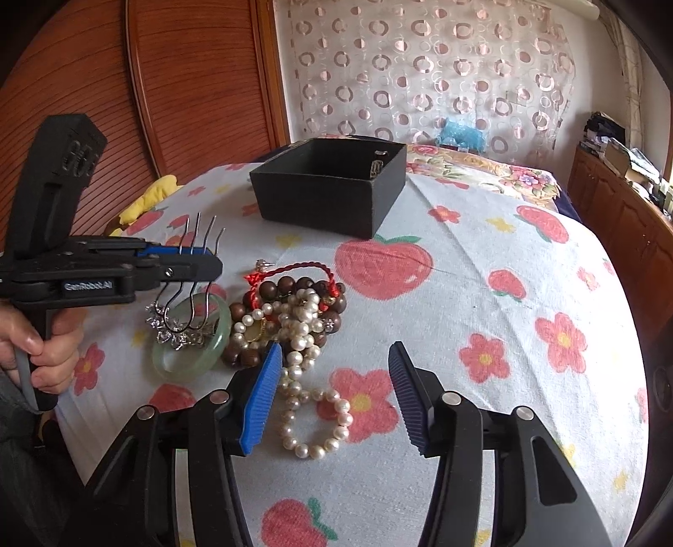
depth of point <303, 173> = 12 inches
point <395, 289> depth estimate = 7 inches
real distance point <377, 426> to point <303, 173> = 12 inches
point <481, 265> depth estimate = 8 inches
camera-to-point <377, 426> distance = 5 inches
